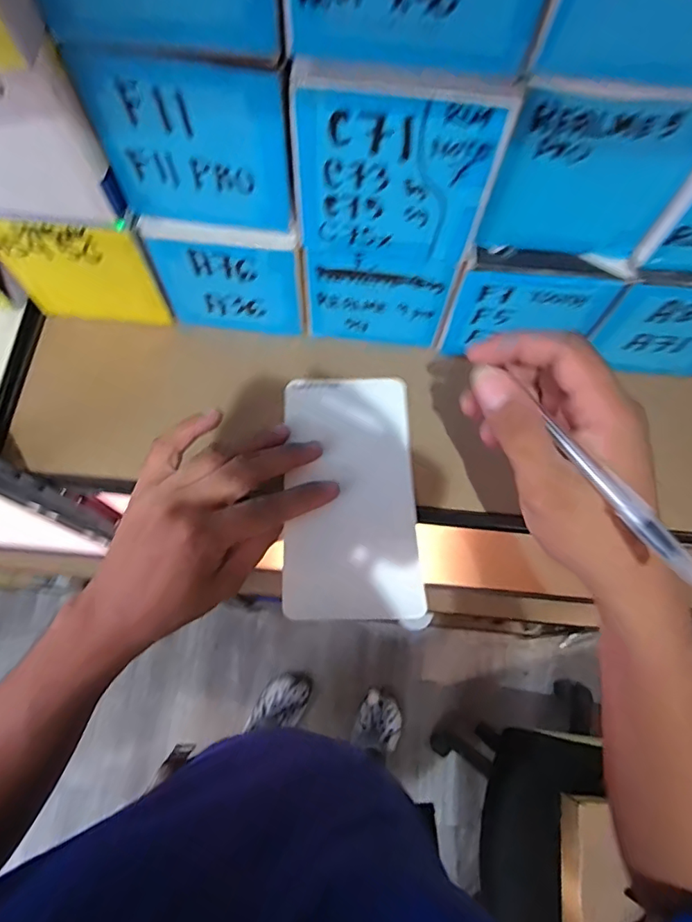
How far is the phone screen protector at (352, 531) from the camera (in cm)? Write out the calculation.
Edge pixels: (357, 378), (357, 619)
Real size ≈ 15.8 cm
Size in pixels = 619 − 378 = 241 px
Focal length ≈ 530 px
Distance from the camera = focal length × real size / size in pixels = 530 × 15.8 / 241 = 34.7 cm
